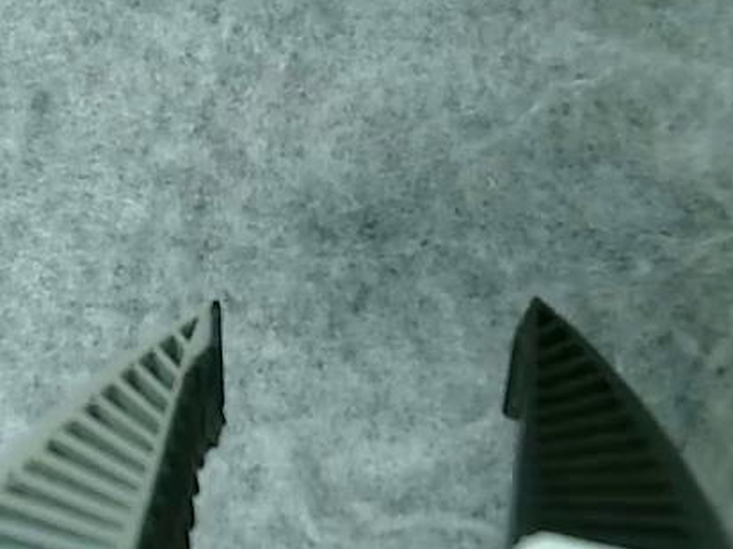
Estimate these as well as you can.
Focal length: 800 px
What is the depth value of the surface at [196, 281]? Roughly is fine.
The estimated depth of the surface at [196, 281] from the camera is 166 millimetres.
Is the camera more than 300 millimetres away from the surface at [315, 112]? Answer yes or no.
No.
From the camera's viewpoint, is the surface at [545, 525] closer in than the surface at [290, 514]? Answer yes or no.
Yes.
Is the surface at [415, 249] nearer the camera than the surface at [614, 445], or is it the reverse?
Measured from the camera, the closer of the surface at [415, 249] and the surface at [614, 445] is the surface at [614, 445].
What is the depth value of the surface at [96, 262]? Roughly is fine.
From where the picture was taken, the surface at [96, 262] is about 163 millimetres away.
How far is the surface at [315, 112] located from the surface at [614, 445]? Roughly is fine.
distance from the surface at [315, 112] to the surface at [614, 445] is roughly 91 millimetres
